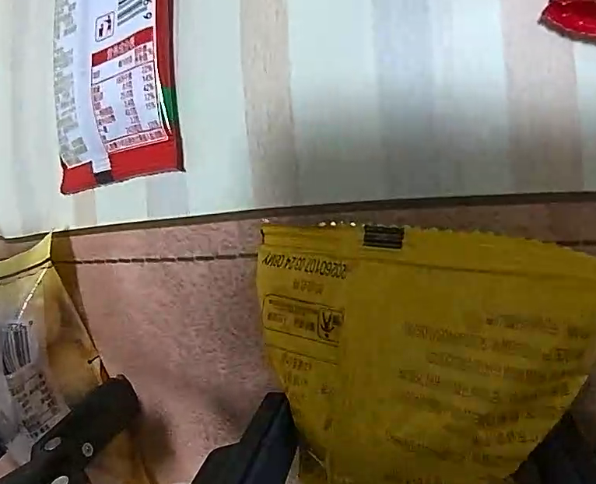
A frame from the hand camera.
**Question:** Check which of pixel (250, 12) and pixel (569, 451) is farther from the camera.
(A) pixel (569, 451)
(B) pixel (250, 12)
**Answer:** (B)

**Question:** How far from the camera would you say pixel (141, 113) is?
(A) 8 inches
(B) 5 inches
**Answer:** (B)

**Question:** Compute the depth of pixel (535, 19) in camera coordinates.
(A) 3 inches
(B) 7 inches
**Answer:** (A)

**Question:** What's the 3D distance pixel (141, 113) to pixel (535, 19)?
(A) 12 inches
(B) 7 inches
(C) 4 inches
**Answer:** (C)

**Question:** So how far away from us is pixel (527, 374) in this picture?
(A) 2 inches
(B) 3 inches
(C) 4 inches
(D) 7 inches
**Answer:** (B)

